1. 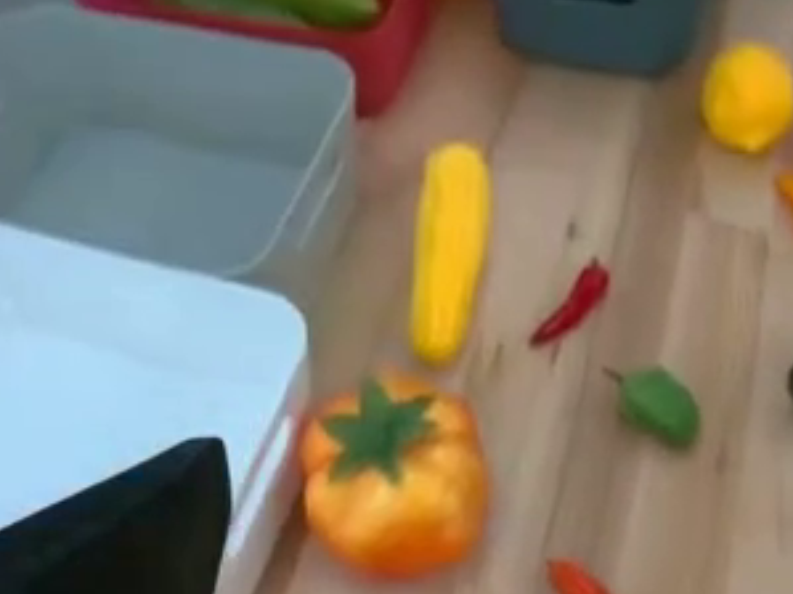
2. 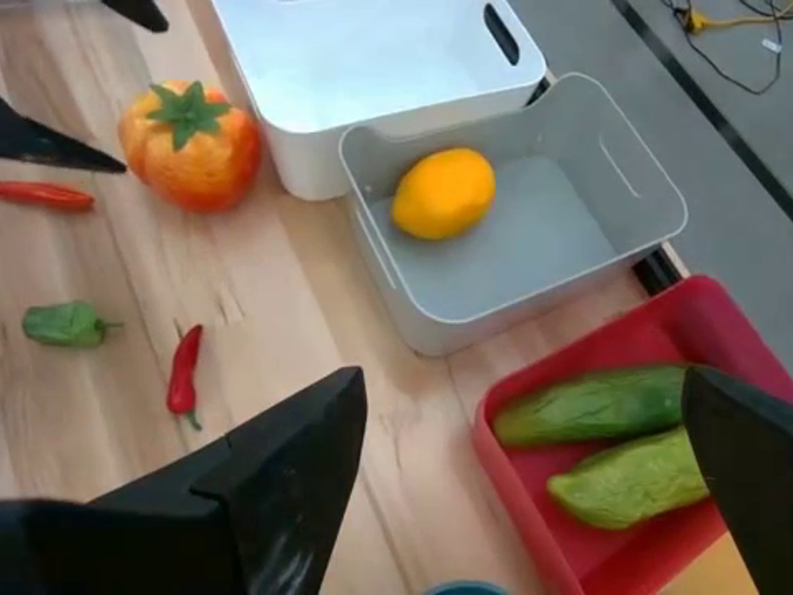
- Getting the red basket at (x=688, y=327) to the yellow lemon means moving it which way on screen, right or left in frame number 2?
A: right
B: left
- B
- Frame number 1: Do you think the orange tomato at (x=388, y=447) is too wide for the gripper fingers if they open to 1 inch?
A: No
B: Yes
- B
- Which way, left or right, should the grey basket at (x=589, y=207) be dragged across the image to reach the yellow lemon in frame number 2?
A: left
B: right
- A
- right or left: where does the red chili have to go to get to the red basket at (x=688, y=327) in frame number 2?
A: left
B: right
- B
